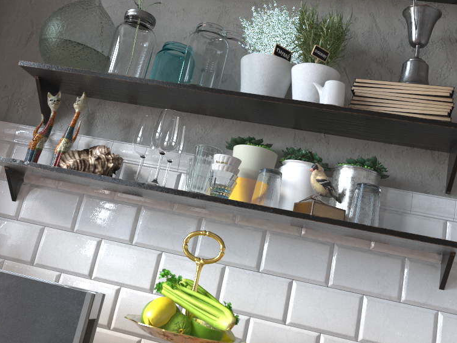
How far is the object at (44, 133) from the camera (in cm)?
168.4
